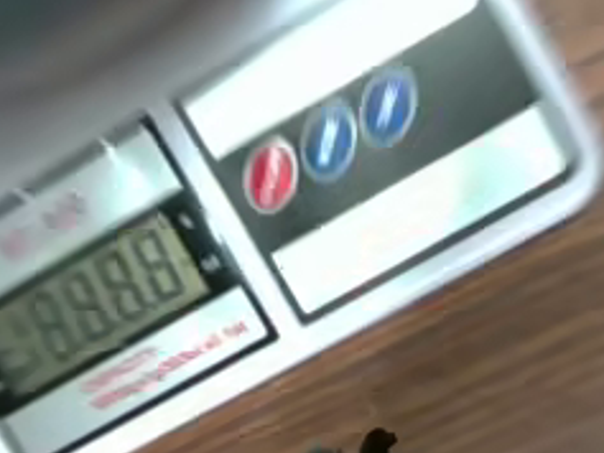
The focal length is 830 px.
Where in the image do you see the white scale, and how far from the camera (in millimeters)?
(388, 174), 174 millimeters

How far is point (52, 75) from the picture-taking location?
0.590 feet

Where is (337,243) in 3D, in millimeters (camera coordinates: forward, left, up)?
(177, -8, -4)

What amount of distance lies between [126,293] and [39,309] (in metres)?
0.02

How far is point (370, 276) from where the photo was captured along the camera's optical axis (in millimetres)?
177

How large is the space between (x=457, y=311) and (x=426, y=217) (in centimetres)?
2.8

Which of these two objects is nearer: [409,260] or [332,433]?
[409,260]

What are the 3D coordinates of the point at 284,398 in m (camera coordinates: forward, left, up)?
(0.198, 0.004, -0.041)

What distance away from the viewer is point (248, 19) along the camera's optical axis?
174 mm

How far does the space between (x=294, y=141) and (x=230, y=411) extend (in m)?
0.07

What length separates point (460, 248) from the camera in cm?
17.3

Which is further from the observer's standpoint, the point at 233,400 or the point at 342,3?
the point at 233,400

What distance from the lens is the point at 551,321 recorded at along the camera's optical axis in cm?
18.4

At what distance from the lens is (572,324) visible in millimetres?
183

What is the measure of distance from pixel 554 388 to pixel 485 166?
2.13 inches

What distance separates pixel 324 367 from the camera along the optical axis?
0.20 metres

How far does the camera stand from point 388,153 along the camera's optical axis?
0.568 feet
